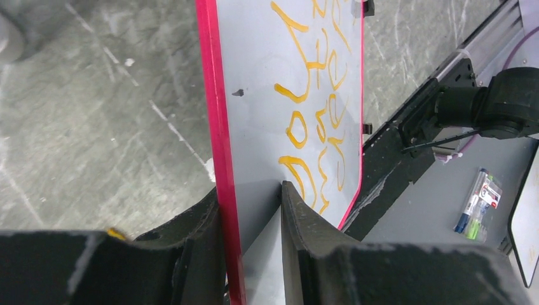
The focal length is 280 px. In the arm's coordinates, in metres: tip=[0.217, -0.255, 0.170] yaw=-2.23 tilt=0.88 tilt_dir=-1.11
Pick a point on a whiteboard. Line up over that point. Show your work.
Whiteboard: pixel (254, 96)
Going straight down, the gripper lands at: (193, 153)
Gap right in the picture ~ -0.014 m (measured in the arm's xy plane; from this camera angle, the point appears right of the landing spot)
Gap up in the picture ~ 0.046 m
Picture right, in the arm's axes = (cos(yaw), sin(yaw)) = (cos(-2.23), sin(-2.23)) = (-0.612, -0.790)
Picture up, in the arm's axes = (-sin(yaw), cos(yaw)) = (0.790, -0.612)
Move = gap right * picture right + gap up * picture up = -0.014 * (-0.612, -0.790) + 0.046 * (0.790, -0.612) = (0.045, -0.017) m
New position = tip + move = (0.217, -0.255) + (0.045, -0.017) = (0.262, -0.272) m
Distance to move = sqrt(0.045**2 + (-0.017)**2) = 0.048 m
Lined up to begin with (within 0.02 m)? 0.048 >= 0.02, so no
